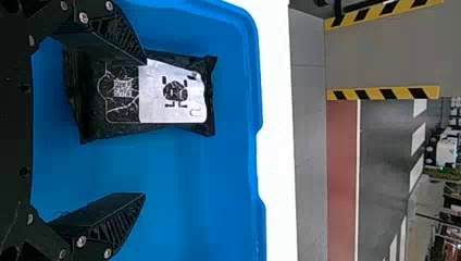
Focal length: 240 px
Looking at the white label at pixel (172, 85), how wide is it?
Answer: ~6.1cm
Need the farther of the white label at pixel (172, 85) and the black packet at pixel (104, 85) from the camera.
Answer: the white label
